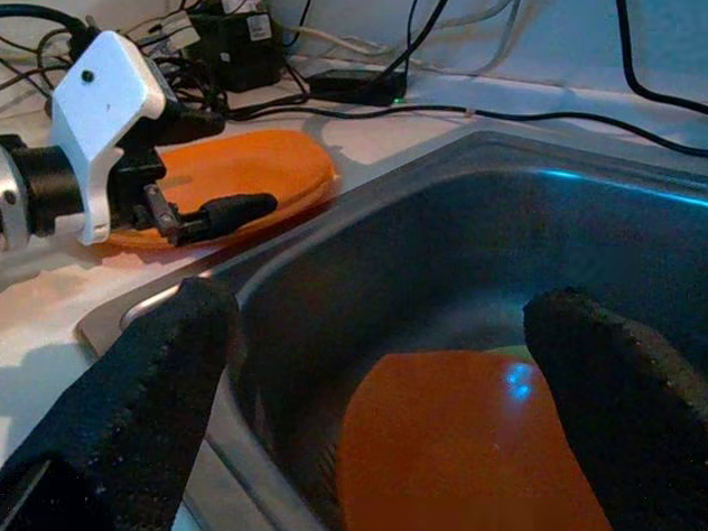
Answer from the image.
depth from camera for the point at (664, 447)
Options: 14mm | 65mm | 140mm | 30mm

65mm

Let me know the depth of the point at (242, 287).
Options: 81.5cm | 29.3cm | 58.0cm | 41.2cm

29.3cm

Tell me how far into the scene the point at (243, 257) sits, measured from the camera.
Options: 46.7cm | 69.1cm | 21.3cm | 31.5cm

31.5cm

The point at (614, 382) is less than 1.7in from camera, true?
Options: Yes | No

No

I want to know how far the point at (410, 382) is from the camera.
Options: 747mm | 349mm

349mm

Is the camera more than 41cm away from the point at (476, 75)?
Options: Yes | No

Yes

